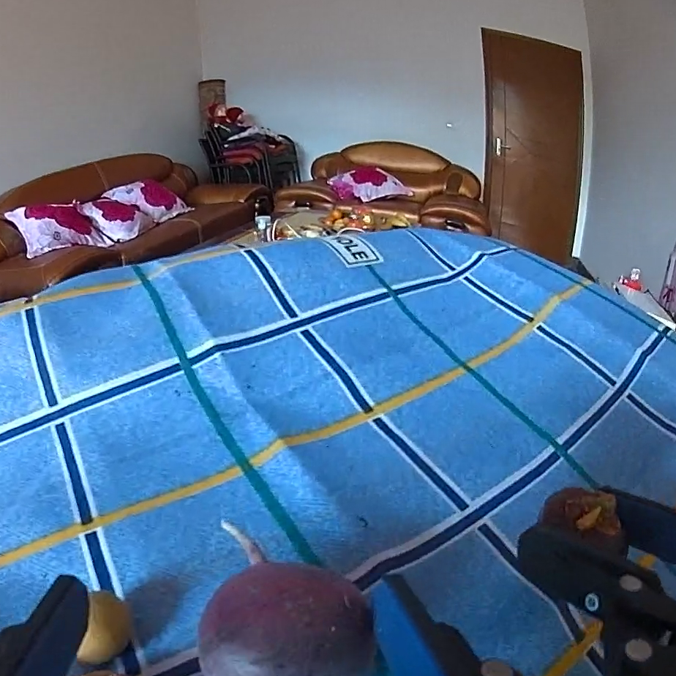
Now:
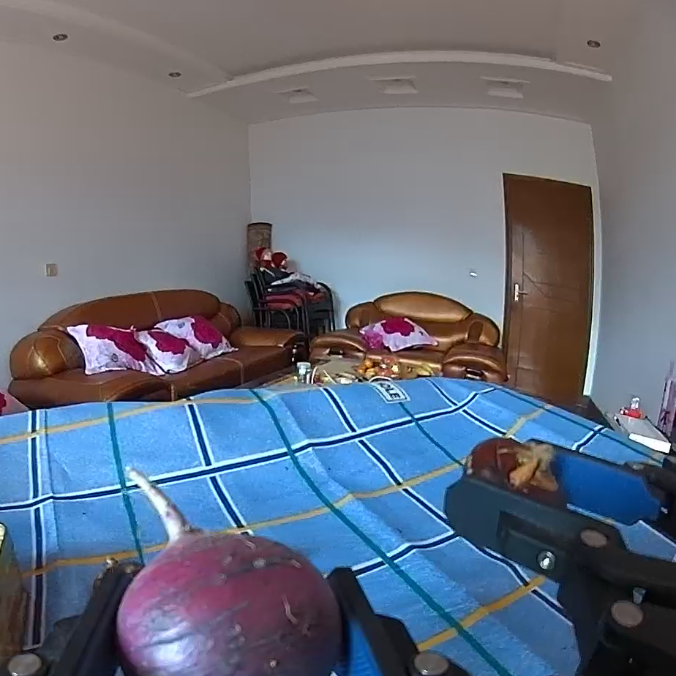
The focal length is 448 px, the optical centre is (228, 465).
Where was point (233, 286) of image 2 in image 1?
[187, 146]
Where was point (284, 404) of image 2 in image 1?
[177, 282]
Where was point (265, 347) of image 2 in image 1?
[224, 203]
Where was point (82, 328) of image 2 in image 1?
[20, 211]
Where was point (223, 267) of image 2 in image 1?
[174, 128]
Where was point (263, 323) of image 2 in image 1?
[222, 180]
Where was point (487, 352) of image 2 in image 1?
[468, 205]
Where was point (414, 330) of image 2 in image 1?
[387, 180]
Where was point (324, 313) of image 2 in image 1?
[288, 165]
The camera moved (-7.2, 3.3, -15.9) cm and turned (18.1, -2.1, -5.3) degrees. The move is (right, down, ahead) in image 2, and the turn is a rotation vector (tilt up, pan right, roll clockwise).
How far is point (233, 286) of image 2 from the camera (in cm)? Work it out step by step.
In image 1: (187, 146)
Lens distortion: too large to triangulate
Depth: about 414.0 cm
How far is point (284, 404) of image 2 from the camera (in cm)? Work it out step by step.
In image 1: (177, 282)
Lens distortion: too large to triangulate
Depth: about 45.3 cm
